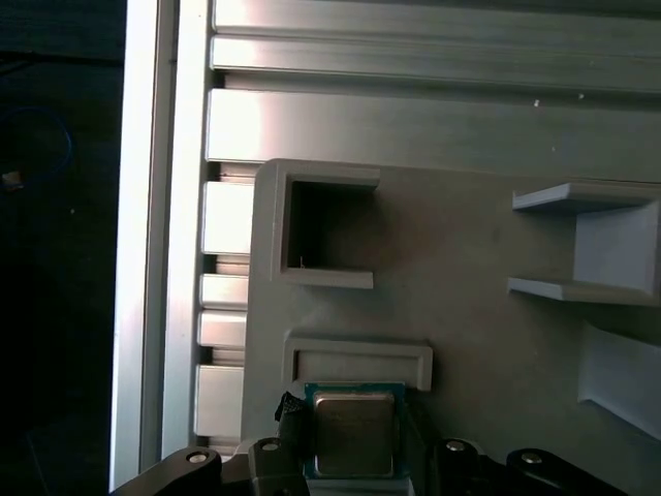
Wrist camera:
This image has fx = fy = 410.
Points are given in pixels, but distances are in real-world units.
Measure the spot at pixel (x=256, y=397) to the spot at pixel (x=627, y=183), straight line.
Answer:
It's about 0.183 metres.
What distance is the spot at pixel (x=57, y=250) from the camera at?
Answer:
Approximately 1.034 metres.
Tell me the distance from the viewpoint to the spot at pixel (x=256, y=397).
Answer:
Roughly 0.172 metres.
